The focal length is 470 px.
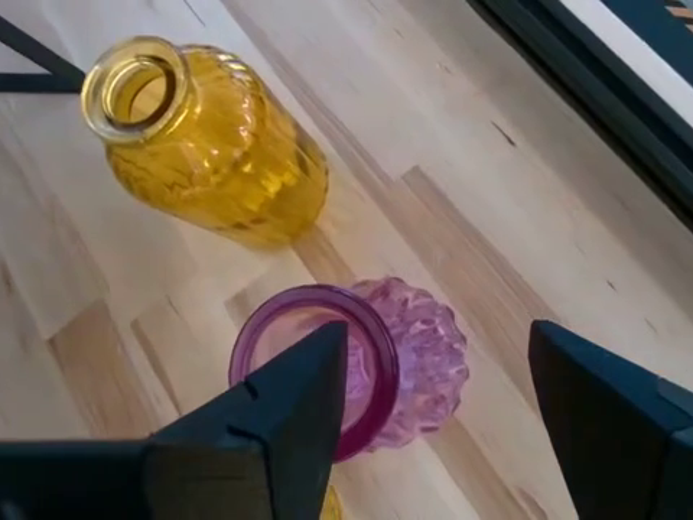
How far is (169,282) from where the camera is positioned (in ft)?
0.78

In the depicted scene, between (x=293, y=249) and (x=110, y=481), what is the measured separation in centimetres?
18.8

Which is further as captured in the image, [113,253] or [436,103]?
[113,253]

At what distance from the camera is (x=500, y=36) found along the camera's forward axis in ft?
0.70

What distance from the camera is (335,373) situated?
0.296ft

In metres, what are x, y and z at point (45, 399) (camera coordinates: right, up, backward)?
(-0.147, -0.069, -0.246)

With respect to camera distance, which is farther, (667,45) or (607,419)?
(667,45)

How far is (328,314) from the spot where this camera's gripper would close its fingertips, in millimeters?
27

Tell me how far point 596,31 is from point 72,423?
299mm

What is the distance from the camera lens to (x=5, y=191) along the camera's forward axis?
0.27m

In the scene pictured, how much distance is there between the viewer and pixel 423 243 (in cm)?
20.8

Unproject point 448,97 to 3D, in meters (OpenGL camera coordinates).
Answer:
(0.048, 0.076, -0.215)

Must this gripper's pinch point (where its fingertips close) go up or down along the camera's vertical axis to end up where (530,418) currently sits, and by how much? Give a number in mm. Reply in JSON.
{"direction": "down", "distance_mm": 46}

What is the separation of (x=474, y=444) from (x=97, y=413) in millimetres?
178

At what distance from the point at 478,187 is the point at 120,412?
0.652 ft

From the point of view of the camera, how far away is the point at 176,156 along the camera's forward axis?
0.489 ft

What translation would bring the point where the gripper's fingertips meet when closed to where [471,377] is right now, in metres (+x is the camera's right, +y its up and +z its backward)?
(0.031, -0.031, -0.086)

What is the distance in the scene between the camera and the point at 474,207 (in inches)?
8.03

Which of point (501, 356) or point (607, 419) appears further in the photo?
point (501, 356)

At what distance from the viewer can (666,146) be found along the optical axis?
172 millimetres

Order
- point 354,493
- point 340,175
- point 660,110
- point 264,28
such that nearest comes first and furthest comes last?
1. point 660,110
2. point 354,493
3. point 340,175
4. point 264,28

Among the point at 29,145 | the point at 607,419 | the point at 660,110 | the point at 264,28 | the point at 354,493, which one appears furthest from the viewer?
the point at 29,145

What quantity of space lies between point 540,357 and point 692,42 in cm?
18.6

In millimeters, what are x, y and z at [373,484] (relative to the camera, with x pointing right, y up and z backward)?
(12, -95, -197)

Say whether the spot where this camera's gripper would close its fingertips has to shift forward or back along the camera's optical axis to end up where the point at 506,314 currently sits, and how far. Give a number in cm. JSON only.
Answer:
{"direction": "forward", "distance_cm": 8.6}

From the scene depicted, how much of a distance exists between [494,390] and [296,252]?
0.11 metres

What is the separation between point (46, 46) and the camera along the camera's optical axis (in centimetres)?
28.2
